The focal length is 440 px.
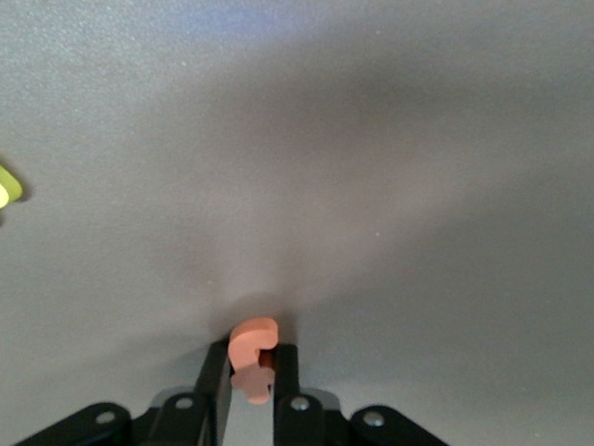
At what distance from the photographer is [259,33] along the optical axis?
12.2 cm

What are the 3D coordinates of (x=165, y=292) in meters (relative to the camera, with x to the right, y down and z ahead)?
(-0.045, 0.024, 0.150)

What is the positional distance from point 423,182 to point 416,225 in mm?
14

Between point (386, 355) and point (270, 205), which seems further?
point (386, 355)

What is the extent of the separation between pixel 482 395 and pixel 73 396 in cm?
15.4

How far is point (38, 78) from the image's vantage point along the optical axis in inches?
4.91

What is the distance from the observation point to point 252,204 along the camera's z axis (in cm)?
13.9

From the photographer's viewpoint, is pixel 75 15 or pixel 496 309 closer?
pixel 75 15

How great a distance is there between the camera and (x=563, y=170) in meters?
0.136

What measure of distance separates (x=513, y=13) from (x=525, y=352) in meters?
0.114

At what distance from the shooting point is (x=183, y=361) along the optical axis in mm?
160

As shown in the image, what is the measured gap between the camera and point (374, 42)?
12.3 centimetres

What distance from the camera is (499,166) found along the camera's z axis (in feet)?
0.445

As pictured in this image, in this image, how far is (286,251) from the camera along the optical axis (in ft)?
0.475

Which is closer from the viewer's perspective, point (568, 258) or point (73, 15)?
point (73, 15)

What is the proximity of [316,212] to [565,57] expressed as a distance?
8.4 cm

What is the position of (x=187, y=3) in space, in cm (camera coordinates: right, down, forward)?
(-3.0, -6.1, 11.9)

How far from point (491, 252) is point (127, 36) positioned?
0.130 metres

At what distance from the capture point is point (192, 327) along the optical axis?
0.507 feet

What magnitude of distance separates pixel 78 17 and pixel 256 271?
3.63 inches

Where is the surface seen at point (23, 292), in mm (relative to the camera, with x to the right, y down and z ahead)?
(-95, 24, 149)
